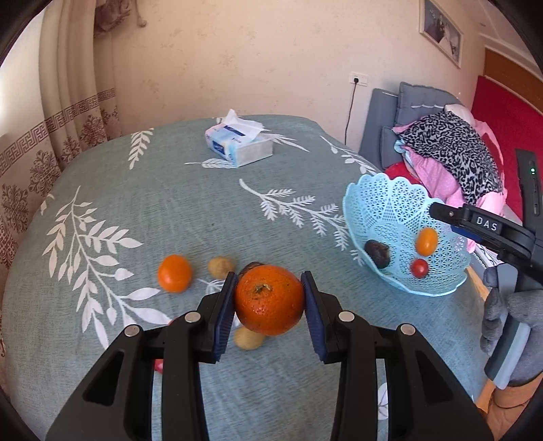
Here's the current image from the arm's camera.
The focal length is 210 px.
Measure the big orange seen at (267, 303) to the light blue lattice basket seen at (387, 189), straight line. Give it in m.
about 0.310 meters
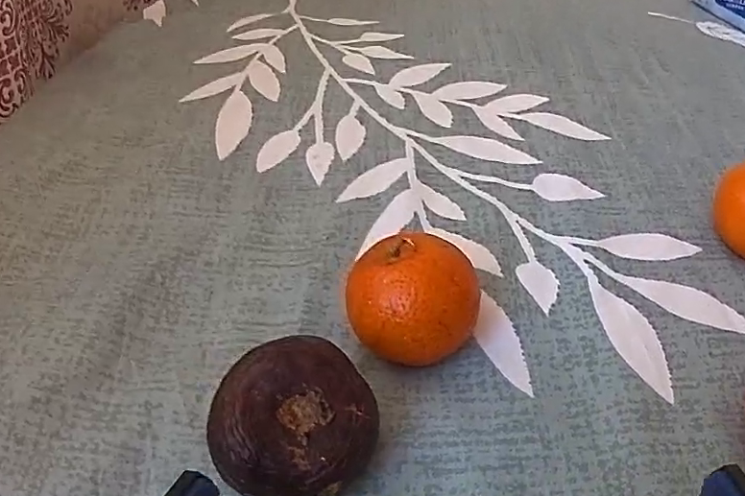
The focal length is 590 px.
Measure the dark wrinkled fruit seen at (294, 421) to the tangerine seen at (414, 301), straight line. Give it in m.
about 0.046 meters
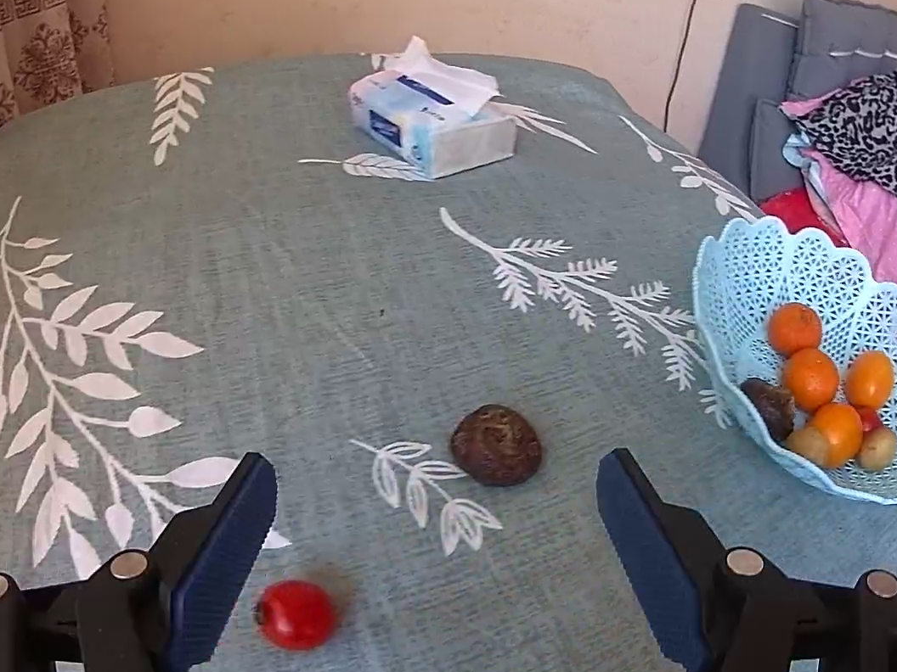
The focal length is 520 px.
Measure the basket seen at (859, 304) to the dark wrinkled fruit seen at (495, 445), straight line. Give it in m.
about 0.303 meters
